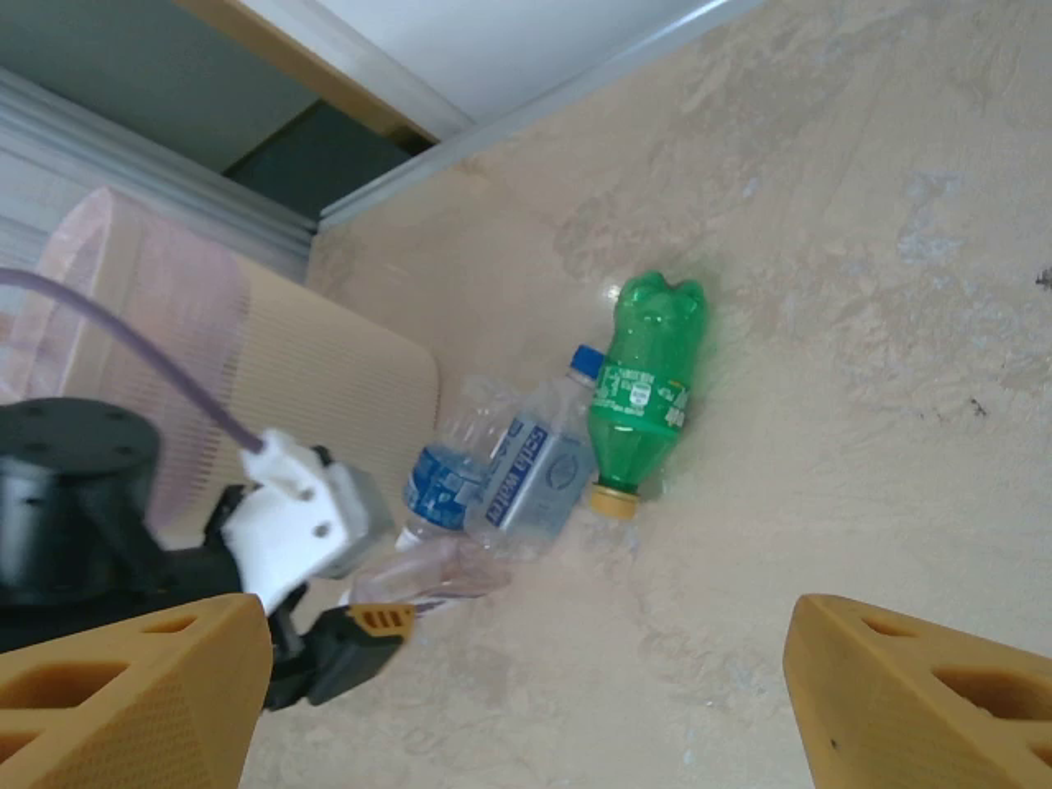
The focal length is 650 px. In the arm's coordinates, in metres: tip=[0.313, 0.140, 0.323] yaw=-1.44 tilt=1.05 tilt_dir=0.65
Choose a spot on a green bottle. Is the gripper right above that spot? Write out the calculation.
Green bottle: at (636, 411)
Spot straight below the gripper: (951, 644)
Error right in the image ≈ -0.131 m
Error up in the image ≈ 0.134 m
Image right, in the arm's axes = (cos(yaw), sin(yaw)) = (cos(-1.44), sin(-1.44)) = (0.130, -0.991)
Image up, in the arm's axes = (-sin(yaw), cos(yaw)) = (0.991, 0.130)
Move = error right × image right + error up × image up = -0.131 × (0.130, -0.991) + 0.134 × (0.991, 0.130) = (0.116, 0.147) m
New position = tip + move = (0.313, 0.140) + (0.116, 0.147) = (0.429, 0.287) m
Distance to move = √(0.116² + 0.147²) = 0.187 m
Lined up (within 0.02 m)? 0.187 ≥ 0.02, so no
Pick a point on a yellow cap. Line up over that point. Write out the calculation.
Yellow cap: at (612, 502)
Spot straight below the gripper: (951, 644)
Error right in the image ≈ -0.161 m
Error up in the image ≈ 0.085 m
Image right, in the arm's axes = (cos(yaw), sin(yaw)) = (cos(-1.44), sin(-1.44)) = (0.130, -0.991)
Image up, in the arm's axes = (-sin(yaw), cos(yaw)) = (0.991, 0.130)
Move = error right × image right + error up × image up = -0.161 × (0.130, -0.991) + 0.085 × (0.991, 0.130) = (0.063, 0.171) m
New position = tip + move = (0.313, 0.140) + (0.063, 0.171) = (0.376, 0.311) m
Distance to move = √(0.063² + 0.171²) = 0.182 m
Lined up already (within 0.02 m)? 0.182 ≥ 0.02, so no
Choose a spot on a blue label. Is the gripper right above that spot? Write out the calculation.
Blue label: at (439, 489)
Spot straight below the gripper: (951, 644)
Error right in the image ≈ -0.309 m
Error up in the image ≈ 0.113 m
Image right, in the arm's axes = (cos(yaw), sin(yaw)) = (cos(-1.44), sin(-1.44)) = (0.130, -0.991)
Image up, in the arm's axes = (-sin(yaw), cos(yaw)) = (0.991, 0.130)
Move = error right × image right + error up × image up = -0.309 × (0.130, -0.991) + 0.113 × (0.991, 0.130) = (0.072, 0.321) m
New position = tip + move = (0.313, 0.140) + (0.072, 0.321) = (0.385, 0.461) m
Distance to move = √(0.072² + 0.321²) = 0.329 m
Lined up (within 0.02 m)? 0.329 ≥ 0.02, so no
